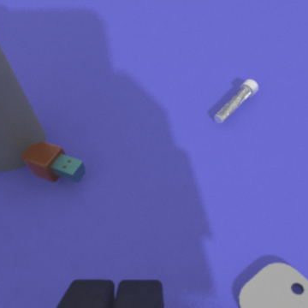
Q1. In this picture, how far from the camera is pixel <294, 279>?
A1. 0.123 metres

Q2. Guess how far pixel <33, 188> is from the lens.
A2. 0.170 metres

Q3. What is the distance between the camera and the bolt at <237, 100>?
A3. 0.180 metres

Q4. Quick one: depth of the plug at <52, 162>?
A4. 0.164 metres

